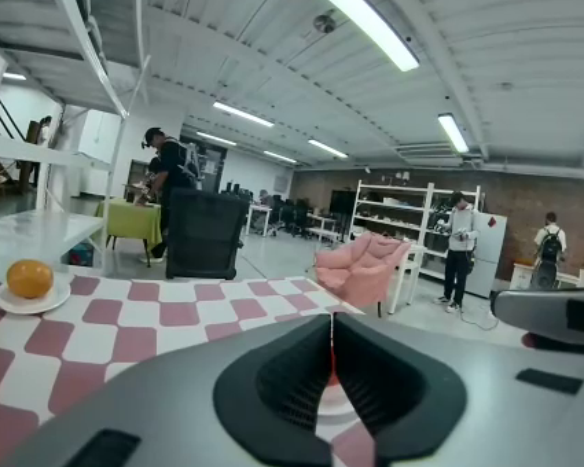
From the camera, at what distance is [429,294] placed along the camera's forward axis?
275.2 cm

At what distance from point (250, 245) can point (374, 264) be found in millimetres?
2759

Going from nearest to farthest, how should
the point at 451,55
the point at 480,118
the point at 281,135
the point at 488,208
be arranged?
the point at 451,55
the point at 480,118
the point at 488,208
the point at 281,135

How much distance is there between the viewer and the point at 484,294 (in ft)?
9.058

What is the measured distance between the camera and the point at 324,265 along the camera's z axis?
80.04 inches

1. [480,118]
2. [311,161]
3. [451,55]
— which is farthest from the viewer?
[311,161]

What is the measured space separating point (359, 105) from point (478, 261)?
3664 millimetres

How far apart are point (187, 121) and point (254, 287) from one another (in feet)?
19.598

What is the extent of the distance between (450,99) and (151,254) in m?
4.539

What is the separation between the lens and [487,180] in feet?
10.253

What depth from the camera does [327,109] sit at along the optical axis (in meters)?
3.491

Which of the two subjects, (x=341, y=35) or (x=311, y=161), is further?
(x=311, y=161)

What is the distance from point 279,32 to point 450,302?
4.184 m

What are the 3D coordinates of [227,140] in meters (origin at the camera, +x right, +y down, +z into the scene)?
(-1.784, -2.431, 5.242)

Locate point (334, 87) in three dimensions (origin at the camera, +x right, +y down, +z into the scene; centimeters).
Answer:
(59.3, -230.0, 275.3)

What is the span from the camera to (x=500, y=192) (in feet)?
9.532

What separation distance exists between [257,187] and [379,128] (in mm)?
3473

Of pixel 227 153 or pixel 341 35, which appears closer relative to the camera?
pixel 341 35

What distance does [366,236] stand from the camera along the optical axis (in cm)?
221.9

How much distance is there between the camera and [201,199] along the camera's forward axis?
4.285 ft

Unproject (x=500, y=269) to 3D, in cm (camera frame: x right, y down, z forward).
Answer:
(406.8, 83.3, 284.4)

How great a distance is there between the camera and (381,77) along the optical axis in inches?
86.02

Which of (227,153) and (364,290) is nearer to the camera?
(364,290)
